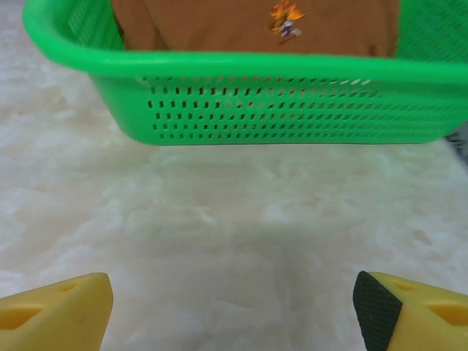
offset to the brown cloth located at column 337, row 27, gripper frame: right 8 centimeters, up 8 centimeters, forward 19 centimeters
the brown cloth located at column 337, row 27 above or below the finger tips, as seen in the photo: above
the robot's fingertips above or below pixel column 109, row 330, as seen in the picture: above
